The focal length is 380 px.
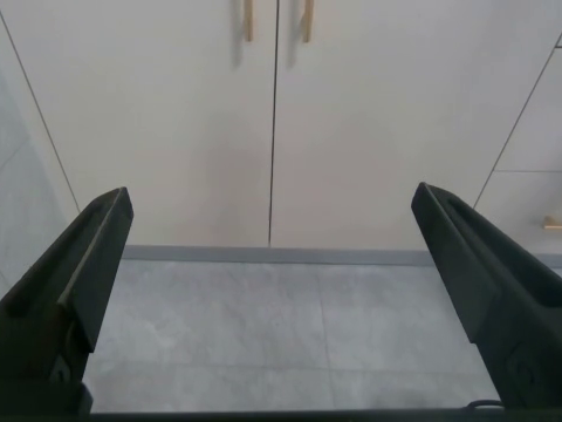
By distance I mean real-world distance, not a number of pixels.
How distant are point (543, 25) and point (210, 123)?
0.510 meters

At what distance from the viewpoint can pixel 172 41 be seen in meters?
0.544

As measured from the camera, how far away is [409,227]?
84.4cm

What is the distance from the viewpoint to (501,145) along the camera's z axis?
70.4 cm

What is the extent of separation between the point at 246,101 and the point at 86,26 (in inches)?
10.21

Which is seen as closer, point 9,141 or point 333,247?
point 9,141

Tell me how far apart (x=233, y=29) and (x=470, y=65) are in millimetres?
359

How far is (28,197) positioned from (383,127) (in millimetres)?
635

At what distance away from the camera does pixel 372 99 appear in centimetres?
62.7

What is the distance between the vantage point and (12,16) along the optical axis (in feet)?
1.655

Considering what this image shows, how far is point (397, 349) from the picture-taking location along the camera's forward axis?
2.728ft

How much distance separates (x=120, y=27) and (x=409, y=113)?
0.470 metres

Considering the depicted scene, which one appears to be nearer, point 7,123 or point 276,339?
point 7,123

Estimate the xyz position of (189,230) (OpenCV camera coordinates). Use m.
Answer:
(-0.204, 0.042, 0.823)

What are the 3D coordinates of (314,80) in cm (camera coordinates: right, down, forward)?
(5.1, -20.4, 59.9)

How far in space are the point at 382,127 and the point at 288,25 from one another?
9.32 inches

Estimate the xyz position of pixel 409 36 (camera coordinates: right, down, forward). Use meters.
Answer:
(0.183, -0.251, 0.562)

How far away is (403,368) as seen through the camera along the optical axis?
2.630ft

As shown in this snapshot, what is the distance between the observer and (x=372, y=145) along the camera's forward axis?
690 millimetres

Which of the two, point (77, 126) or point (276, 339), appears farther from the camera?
point (276, 339)

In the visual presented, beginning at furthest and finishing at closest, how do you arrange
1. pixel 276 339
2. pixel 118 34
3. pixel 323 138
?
pixel 276 339 > pixel 323 138 > pixel 118 34

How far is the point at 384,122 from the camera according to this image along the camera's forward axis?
65.7 cm

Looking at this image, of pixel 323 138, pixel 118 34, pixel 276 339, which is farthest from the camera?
pixel 276 339
